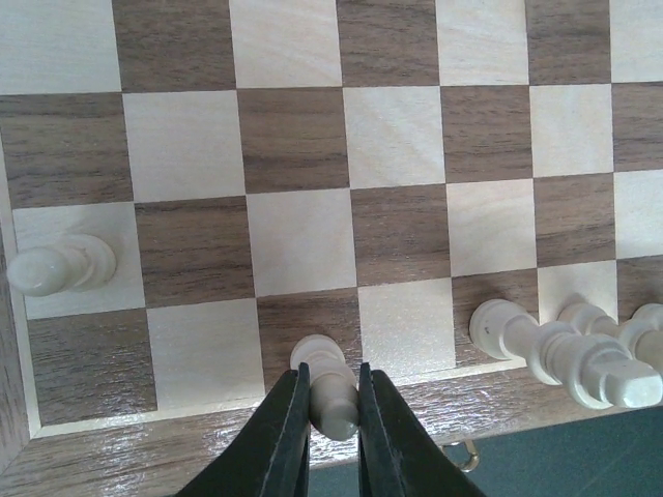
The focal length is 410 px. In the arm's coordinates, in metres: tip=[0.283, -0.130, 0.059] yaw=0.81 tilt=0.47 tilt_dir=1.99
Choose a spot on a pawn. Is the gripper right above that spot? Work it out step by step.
Pawn: pixel (79, 263)
Going straight down, the gripper lands at: (335, 391)
Offset right in the picture ≈ -0.059 m
Offset up in the picture ≈ 0.029 m
Picture right, in the arm's axes = (cos(yaw), sin(yaw)) = (cos(0.81), sin(0.81)) = (0.689, 0.724)
Picture up, in the arm's axes = (-sin(yaw), cos(yaw)) = (-0.724, 0.689)
Move = offset right * picture right + offset up * picture up = -0.059 * (0.689, 0.724) + 0.029 * (-0.724, 0.689) = (-0.062, -0.023) m
New position = tip + move = (0.283, -0.130) + (-0.062, -0.023) = (0.221, -0.153) m
Length of the move = sqrt((-0.062)^2 + (-0.023)^2) = 0.066 m
Lined up (within 0.02 m)? 0.066 >= 0.02, so no
